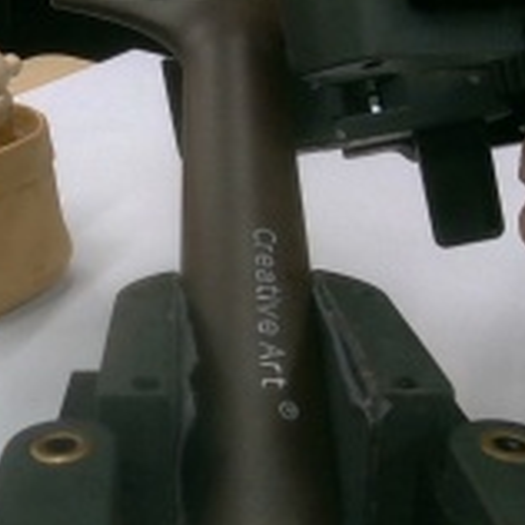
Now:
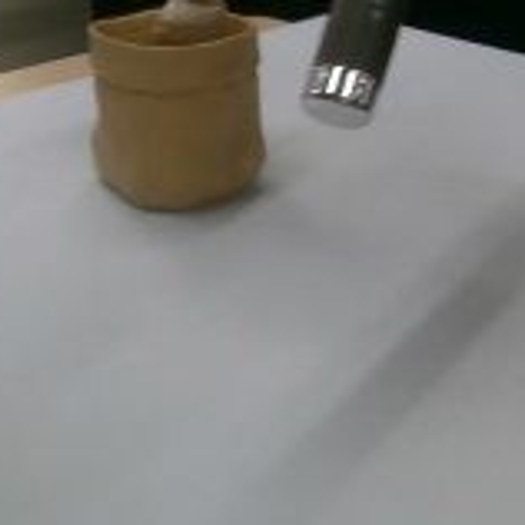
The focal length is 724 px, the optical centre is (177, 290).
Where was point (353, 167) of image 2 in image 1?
[163, 242]
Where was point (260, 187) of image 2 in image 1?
[71, 278]
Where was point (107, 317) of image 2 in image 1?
out of view
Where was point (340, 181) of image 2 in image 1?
[151, 260]
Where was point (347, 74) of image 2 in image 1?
moved
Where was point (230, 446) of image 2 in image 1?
out of view
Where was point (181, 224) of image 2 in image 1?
out of view
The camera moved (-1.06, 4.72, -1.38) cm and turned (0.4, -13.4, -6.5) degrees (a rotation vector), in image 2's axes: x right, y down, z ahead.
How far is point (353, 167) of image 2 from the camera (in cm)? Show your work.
Same point in image 1: (163, 242)
Lens distortion: small
Corrected for the turn = (163, 242) rotated by (-0.4, 13.4, 6.5) degrees = (340, 254)
Shift in y = 254 - 167 = 87 px
Pixels from centre = 254 - 290 = -36 px
Depth = (focal length * move down - pixels from centre * move ahead) / shift = (724 * 4.72 - (-36) * (-1.38)) / 87 = (3417.28 - 49.68) / 87 = 3367.6 / 87 = 38.7 cm
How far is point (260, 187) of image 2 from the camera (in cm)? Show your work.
Same point in image 1: (71, 278)
Lens distortion: small
Corrected for the turn = (71, 278) rotated by (-0.4, 13.4, 6.5) degrees = (243, 281)
Shift in y = 281 - 187 = 94 px
Pixels from centre = 281 - 290 = -9 px
Depth = (focal length * move down - pixels from centre * move ahead) / shift = (724 * 4.72 - (-9) * (-1.38)) / 94 = (3417.28 - 12.42) / 94 = 3404.86 / 94 = 36.2 cm
